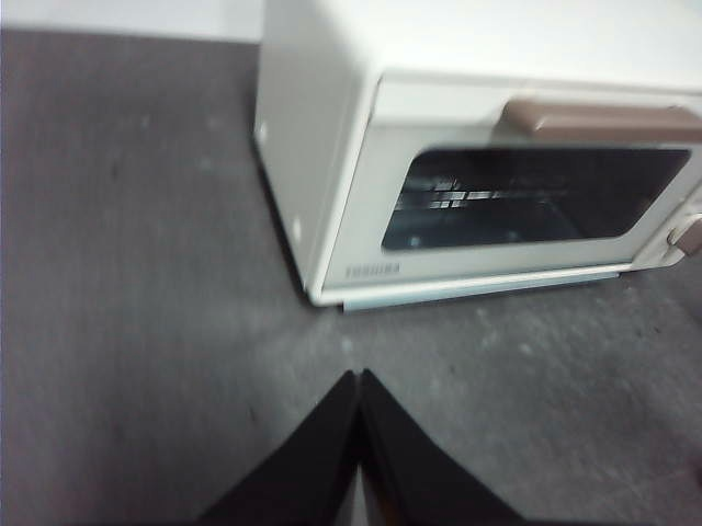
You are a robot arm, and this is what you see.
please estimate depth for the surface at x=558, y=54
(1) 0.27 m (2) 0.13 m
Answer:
1
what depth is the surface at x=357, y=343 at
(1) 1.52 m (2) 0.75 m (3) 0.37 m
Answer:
3
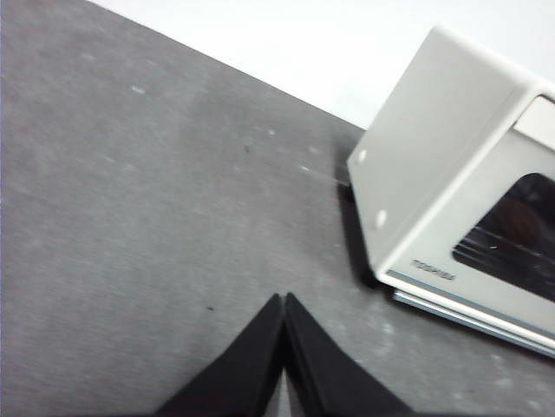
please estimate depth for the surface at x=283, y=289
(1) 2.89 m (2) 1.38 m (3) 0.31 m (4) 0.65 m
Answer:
3
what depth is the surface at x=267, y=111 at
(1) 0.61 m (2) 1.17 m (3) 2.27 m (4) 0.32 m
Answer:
1
